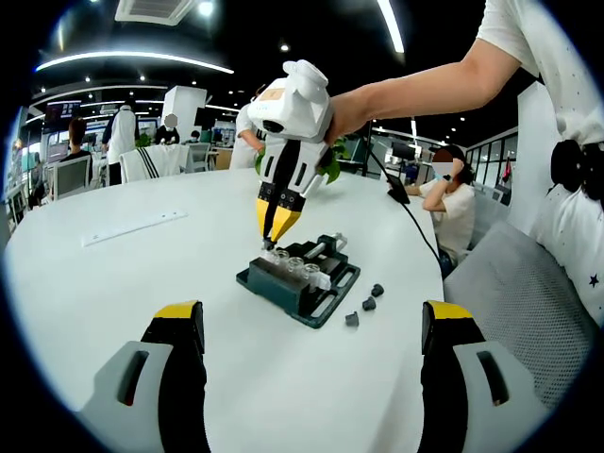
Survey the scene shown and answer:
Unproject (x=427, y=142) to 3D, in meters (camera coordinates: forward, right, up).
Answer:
(5.042, 3.778, 2.418)

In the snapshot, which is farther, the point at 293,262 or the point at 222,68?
the point at 222,68

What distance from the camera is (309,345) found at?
181 millimetres

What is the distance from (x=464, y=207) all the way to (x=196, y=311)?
3.913ft

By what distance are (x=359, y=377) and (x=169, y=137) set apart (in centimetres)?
472.1

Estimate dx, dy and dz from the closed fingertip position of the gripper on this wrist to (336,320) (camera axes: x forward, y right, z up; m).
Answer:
(0.105, 0.033, -0.064)

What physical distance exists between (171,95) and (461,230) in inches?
260.20

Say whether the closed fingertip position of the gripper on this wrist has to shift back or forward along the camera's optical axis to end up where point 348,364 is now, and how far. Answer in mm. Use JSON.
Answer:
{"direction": "forward", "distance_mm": 44}

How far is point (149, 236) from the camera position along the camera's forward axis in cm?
32.1

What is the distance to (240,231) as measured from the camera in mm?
417

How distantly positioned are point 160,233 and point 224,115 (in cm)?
640.1

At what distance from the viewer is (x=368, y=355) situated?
0.171 metres

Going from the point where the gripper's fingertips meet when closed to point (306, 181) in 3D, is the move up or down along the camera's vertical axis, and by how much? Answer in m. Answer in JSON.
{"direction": "up", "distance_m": 0.102}

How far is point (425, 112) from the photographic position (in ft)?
0.697

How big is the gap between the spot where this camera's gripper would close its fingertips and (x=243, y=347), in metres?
0.110

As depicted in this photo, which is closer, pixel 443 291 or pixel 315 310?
pixel 315 310

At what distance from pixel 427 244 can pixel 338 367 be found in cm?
45.4

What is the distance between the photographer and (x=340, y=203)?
0.767 meters

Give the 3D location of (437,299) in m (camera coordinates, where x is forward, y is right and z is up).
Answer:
(0.264, 0.220, -0.134)

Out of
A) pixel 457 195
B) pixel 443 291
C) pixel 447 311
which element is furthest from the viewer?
pixel 457 195

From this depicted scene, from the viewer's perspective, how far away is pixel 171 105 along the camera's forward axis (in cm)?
386.4

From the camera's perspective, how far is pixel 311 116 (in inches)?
7.09

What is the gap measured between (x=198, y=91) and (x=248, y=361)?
6486mm

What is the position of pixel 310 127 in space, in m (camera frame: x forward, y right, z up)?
(0.183, 0.003, 0.092)

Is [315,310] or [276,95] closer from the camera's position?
[276,95]

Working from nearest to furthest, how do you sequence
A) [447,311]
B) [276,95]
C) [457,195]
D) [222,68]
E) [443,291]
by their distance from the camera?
[447,311] < [276,95] < [443,291] < [457,195] < [222,68]

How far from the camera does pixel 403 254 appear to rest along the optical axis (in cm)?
41.8
